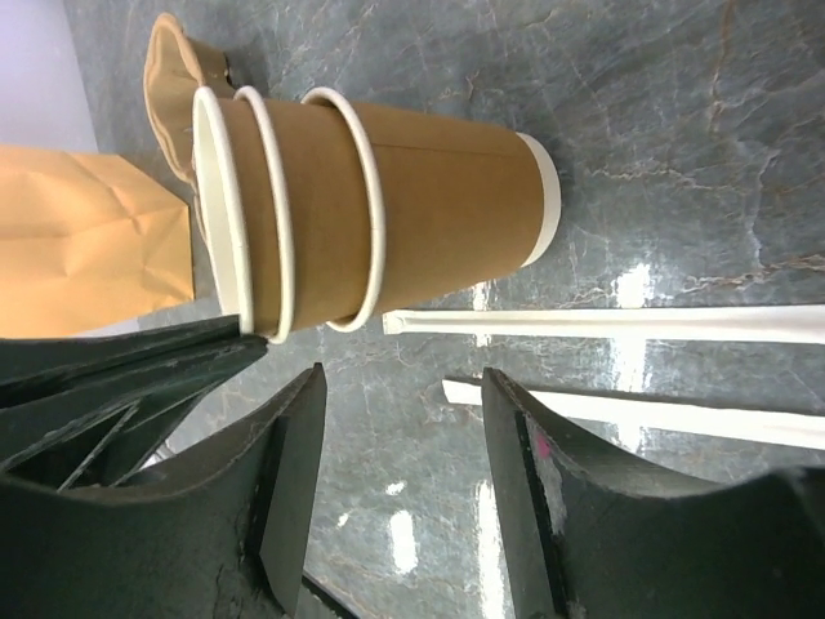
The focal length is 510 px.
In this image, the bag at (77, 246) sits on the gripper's left.
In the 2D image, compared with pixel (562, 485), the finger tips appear higher.
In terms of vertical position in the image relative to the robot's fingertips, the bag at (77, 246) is further up.
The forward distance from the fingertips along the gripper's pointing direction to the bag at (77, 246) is 0.257 metres.
